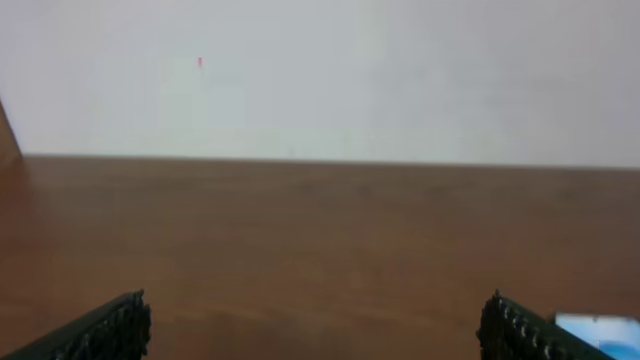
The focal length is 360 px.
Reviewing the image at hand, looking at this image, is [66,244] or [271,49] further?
[271,49]

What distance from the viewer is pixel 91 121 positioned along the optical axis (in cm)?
61.8

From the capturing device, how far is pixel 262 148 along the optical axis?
2.071 feet

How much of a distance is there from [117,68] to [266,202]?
334mm

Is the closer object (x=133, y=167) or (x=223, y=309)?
(x=223, y=309)

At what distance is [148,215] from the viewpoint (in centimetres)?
47.5

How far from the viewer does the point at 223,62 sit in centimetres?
57.0

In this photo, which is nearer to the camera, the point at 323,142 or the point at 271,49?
the point at 271,49

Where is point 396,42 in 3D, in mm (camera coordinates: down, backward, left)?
(-209, -550, -117)

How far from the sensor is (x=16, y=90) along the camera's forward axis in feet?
1.962

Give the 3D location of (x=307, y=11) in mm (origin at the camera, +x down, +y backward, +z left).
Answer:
(-249, -535, 19)

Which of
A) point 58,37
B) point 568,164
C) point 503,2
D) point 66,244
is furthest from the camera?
point 568,164

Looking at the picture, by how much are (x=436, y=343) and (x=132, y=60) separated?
0.584 m

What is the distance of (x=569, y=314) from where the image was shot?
33.2 cm

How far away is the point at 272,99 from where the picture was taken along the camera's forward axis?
59.2 cm

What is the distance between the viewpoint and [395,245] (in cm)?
42.5

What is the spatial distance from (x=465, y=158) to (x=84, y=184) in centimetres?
62.6

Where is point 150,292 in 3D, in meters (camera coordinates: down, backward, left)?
(0.111, -0.350, 0.168)

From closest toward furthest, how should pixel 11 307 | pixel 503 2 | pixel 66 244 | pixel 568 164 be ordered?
pixel 11 307, pixel 66 244, pixel 503 2, pixel 568 164

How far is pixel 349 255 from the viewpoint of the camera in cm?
40.7

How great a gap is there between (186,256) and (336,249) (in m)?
0.169

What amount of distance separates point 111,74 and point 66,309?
0.401 m

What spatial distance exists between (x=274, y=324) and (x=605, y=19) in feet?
2.054
